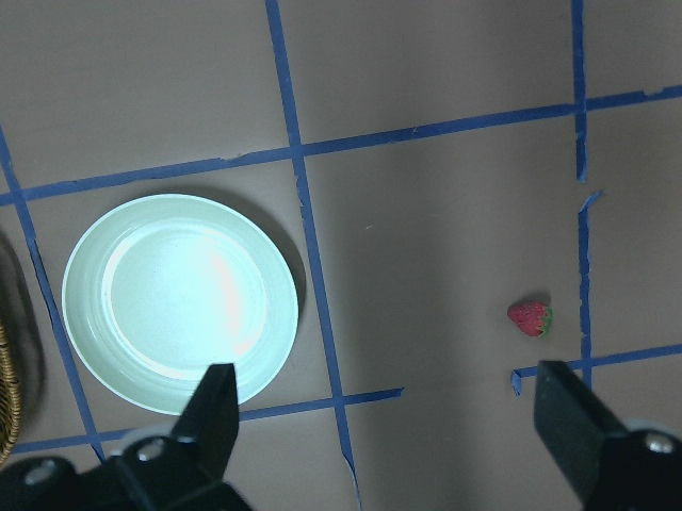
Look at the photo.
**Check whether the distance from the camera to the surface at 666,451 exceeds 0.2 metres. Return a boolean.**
false

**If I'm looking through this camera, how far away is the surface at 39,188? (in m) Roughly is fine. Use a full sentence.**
From the lens, the surface at 39,188 is about 0.41 metres away.

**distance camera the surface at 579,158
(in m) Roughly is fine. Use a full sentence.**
The image puts the surface at 579,158 at a depth of 0.42 metres.

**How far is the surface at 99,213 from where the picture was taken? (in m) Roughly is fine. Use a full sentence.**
The surface at 99,213 has a depth from the camera of 0.42 metres.

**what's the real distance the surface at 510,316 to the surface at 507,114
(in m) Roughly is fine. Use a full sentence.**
The distance of the surface at 510,316 from the surface at 507,114 is about 0.18 metres.

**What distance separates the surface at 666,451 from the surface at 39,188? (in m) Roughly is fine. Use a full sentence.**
The surface at 666,451 and the surface at 39,188 sit about 0.46 metres from each other.

